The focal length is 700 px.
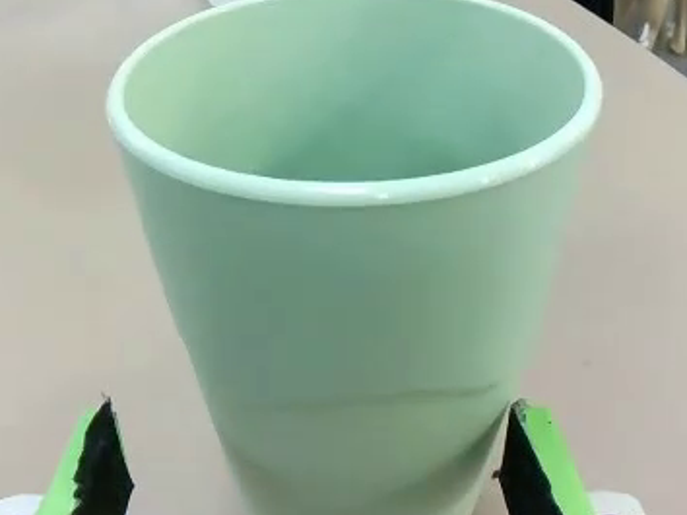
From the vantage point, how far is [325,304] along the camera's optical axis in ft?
0.317

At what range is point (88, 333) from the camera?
0.293 m

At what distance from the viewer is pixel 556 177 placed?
9.6cm

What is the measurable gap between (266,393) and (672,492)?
0.596 ft

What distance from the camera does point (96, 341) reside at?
0.289 metres

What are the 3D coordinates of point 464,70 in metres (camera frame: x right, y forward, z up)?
(0.026, 0.141, 0.038)

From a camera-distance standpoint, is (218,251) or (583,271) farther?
(583,271)

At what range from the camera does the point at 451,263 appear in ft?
0.308

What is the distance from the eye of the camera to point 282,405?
0.116 meters

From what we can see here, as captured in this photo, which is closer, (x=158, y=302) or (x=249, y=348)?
(x=249, y=348)

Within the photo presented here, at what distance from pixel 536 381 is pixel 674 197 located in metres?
0.162

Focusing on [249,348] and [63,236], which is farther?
[63,236]

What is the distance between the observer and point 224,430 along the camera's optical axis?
0.147 metres

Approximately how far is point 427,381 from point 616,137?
1.152 ft

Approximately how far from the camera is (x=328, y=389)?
11.0 cm

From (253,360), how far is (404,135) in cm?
7.3

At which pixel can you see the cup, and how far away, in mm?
[352, 280], 93 mm

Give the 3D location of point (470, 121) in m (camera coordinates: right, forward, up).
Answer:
(0.027, 0.147, 0.029)
